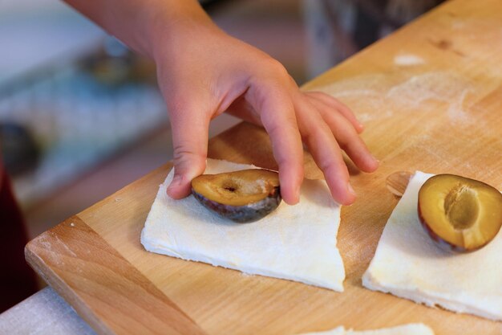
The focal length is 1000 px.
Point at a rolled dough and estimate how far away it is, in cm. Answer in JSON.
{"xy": [255, 241], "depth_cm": 46.3}
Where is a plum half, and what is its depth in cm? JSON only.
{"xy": [239, 194], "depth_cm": 46.9}
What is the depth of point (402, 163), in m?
0.508
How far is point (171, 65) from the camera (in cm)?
51.6
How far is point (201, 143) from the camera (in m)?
0.489
